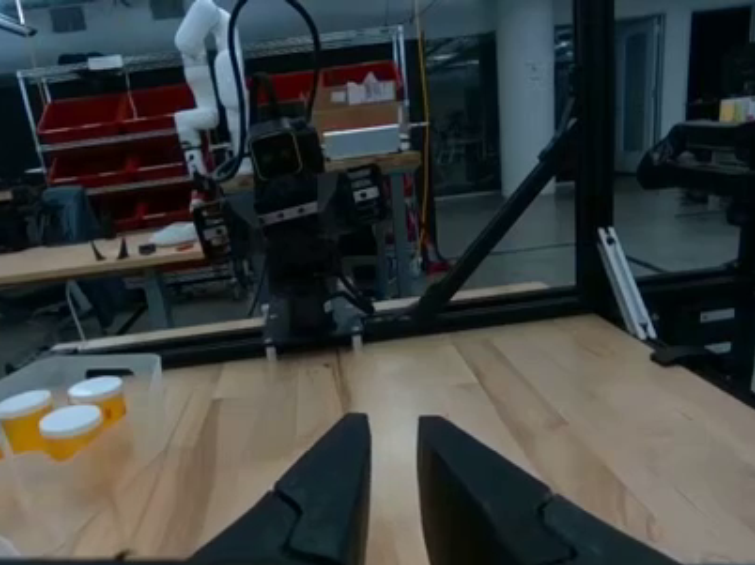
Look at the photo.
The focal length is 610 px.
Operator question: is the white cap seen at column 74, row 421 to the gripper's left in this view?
Yes.

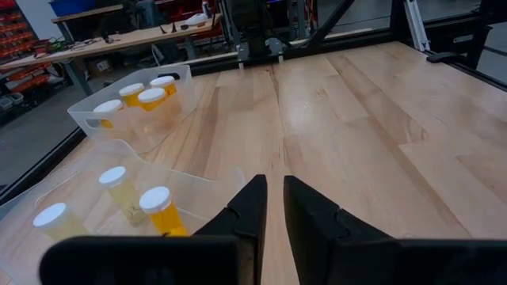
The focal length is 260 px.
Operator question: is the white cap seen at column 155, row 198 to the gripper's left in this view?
Yes.

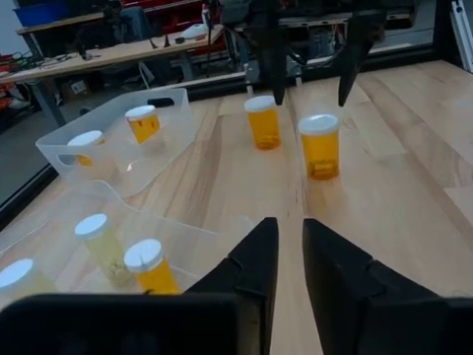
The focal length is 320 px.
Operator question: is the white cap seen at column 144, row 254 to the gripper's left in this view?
Yes.

